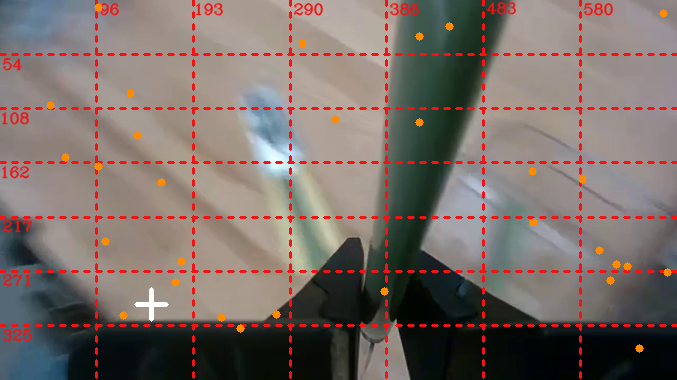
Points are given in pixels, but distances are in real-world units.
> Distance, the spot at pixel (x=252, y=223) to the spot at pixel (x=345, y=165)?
approx. 0.122 meters
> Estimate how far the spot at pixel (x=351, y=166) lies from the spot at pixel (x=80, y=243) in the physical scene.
approx. 0.349 meters
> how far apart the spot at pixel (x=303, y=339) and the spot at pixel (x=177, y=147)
approx. 0.424 meters
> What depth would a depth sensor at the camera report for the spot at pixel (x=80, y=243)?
approx. 0.421 meters
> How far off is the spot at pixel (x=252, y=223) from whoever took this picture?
approx. 0.383 meters
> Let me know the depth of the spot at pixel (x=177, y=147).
approx. 0.408 meters
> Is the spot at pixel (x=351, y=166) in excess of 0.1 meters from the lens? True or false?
true
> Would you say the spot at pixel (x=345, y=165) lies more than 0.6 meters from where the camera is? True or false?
false
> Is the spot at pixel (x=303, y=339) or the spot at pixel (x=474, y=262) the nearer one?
the spot at pixel (x=303, y=339)
